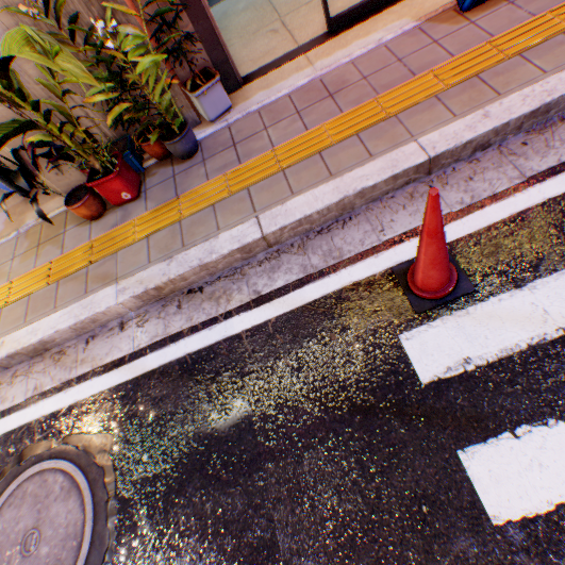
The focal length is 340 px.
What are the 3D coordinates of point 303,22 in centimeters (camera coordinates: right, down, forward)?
(26, -309, 420)

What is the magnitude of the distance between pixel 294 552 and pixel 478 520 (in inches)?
38.1

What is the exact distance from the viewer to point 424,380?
1.98 meters

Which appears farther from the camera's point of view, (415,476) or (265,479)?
(265,479)

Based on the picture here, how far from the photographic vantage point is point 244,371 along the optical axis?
2437 mm

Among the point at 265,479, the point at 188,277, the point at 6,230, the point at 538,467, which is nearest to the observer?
the point at 538,467

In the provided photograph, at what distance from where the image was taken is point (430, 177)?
267 centimetres

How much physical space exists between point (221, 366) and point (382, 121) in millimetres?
2385

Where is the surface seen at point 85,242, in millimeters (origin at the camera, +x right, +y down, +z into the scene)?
(-1992, -402, 3558)

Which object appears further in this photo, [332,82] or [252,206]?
[332,82]

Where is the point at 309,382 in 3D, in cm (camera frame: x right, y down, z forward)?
(18, 67, 223)

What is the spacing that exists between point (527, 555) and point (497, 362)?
91cm

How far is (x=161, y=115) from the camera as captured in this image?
342 cm

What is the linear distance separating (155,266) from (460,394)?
8.23 feet

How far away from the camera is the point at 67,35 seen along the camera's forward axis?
3027 millimetres

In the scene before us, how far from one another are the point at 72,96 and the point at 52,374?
8.51 feet

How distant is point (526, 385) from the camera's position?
5.87 feet

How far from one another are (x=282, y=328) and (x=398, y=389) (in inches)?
35.9

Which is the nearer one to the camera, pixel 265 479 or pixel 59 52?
pixel 265 479

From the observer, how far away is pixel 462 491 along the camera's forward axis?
1.66m

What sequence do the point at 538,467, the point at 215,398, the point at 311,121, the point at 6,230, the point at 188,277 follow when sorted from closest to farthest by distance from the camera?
the point at 538,467 → the point at 215,398 → the point at 188,277 → the point at 311,121 → the point at 6,230

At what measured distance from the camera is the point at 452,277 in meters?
2.18

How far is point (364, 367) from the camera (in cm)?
215
